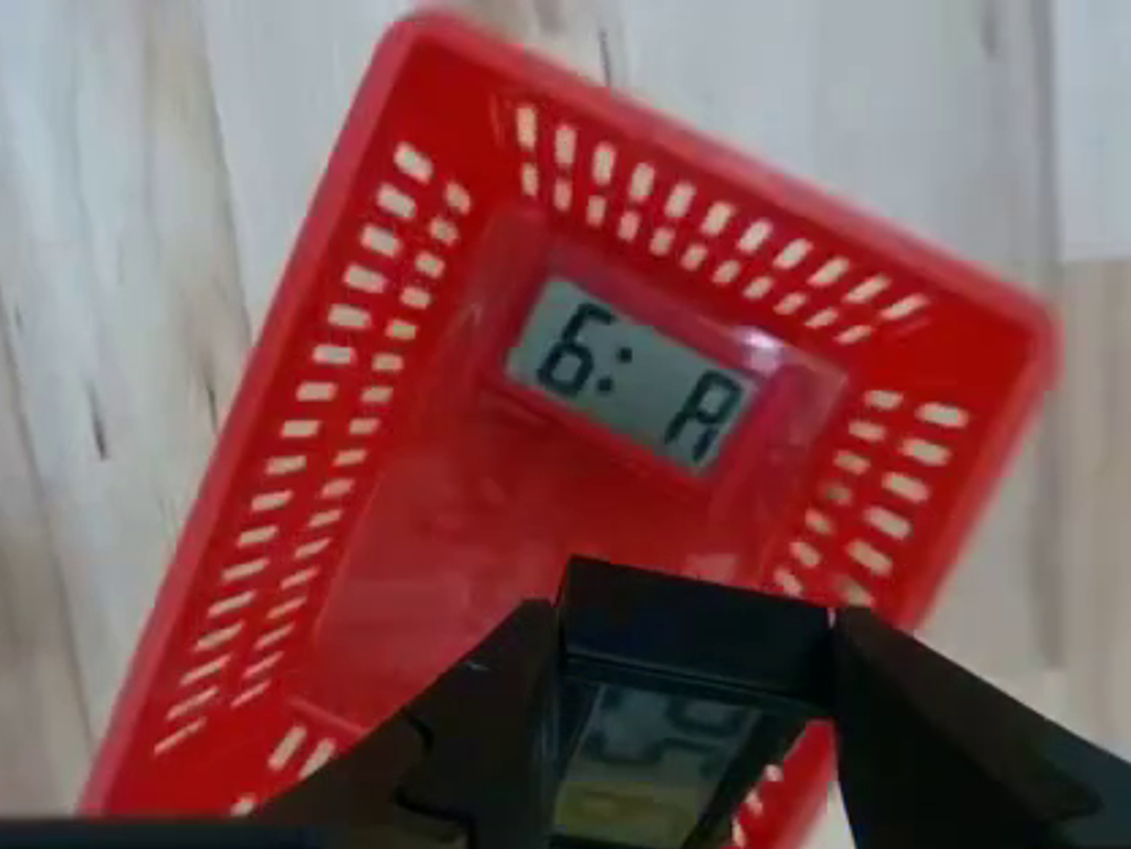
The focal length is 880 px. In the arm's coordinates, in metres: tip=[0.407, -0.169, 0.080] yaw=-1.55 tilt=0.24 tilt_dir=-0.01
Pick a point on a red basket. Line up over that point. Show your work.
Red basket: pixel (367, 543)
Where the gripper would land: (697, 642)
Offset right in the picture ~ -0.065 m
Offset up in the picture ~ -0.004 m
Picture right, in the arm's axes = (cos(yaw), sin(yaw)) = (cos(-1.55), sin(-1.55)) = (0.021, -1.000)
Picture up, in the arm's axes = (-sin(yaw), cos(yaw)) = (1.000, 0.021)
Move = offset right * picture right + offset up * picture up = -0.065 * (0.021, -1.000) + (-0.004) * (1.000, 0.021) = (-0.005, 0.065) m
New position = tip + move = (0.407, -0.169) + (-0.005, 0.065) = (0.402, -0.104) m
Length of the move = sqrt((-0.005)**2 + 0.065**2) = 0.065 m
Lined up already (within 0.02 m)? 0.065 >= 0.02, so no
